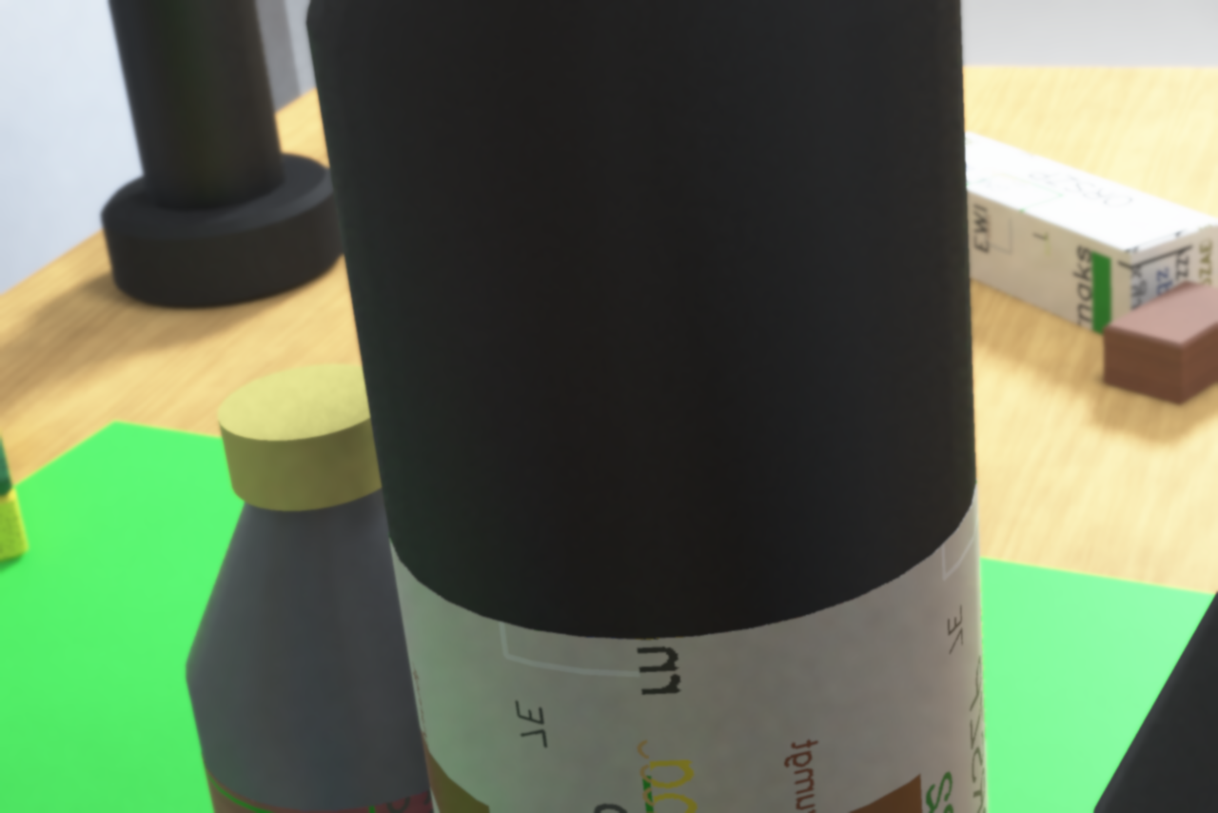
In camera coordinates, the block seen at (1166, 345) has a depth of 671 mm.
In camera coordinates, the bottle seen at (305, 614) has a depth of 358 mm.
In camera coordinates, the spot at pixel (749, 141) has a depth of 256 mm.
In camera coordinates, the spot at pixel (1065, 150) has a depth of 905 mm.
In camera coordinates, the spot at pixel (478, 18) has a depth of 255 mm.
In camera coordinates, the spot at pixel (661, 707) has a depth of 288 mm.
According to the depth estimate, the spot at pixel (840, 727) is 294 mm from the camera.
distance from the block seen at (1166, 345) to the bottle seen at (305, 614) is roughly 390 mm
